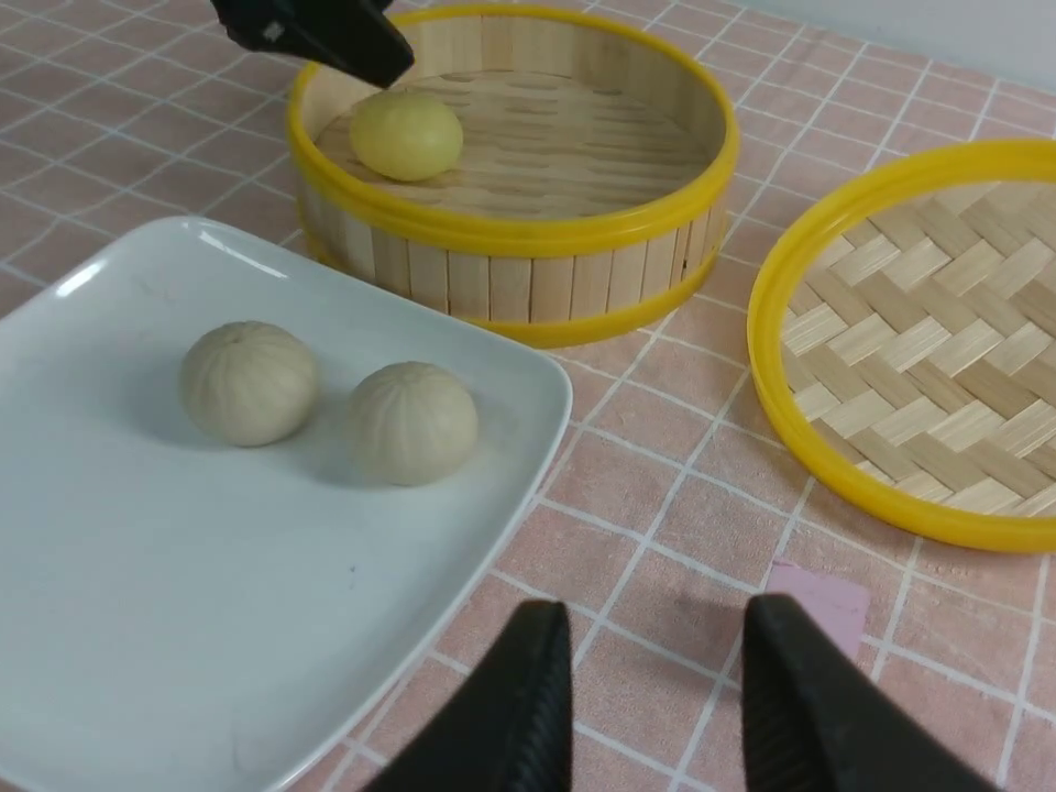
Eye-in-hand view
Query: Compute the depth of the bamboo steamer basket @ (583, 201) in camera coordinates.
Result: around 0.510 meters
